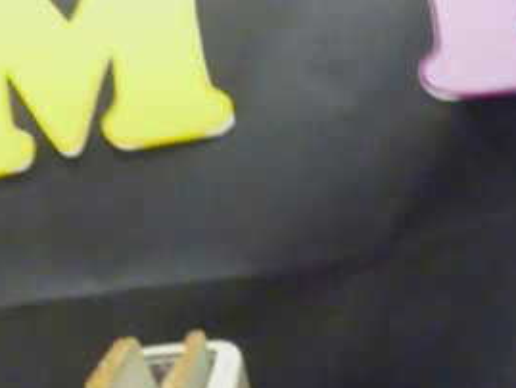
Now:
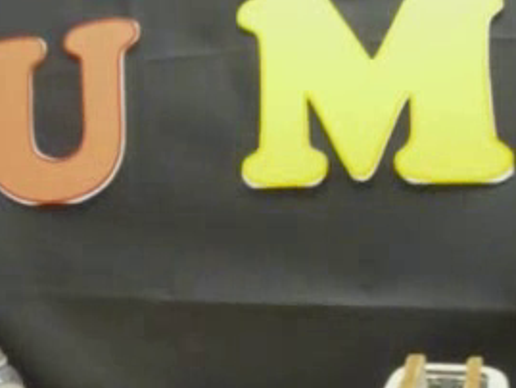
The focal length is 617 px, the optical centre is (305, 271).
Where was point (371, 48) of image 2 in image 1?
[67, 12]
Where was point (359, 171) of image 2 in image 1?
[68, 146]
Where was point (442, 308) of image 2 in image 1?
[181, 283]
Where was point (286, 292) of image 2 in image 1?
[13, 291]
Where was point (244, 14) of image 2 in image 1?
out of view
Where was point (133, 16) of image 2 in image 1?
out of view
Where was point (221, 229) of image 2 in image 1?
out of view
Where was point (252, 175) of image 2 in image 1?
out of view
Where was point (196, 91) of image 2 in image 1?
out of view
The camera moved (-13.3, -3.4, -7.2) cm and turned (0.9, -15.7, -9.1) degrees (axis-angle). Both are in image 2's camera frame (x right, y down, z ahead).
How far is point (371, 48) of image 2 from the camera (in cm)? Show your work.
Same point in image 1: (67, 12)
Lens distortion: too large to triangulate
Depth ≈ 76.0 cm
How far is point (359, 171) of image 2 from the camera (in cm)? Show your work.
Same point in image 1: (68, 146)
Lens distortion: too large to triangulate
Depth ≈ 79.2 cm
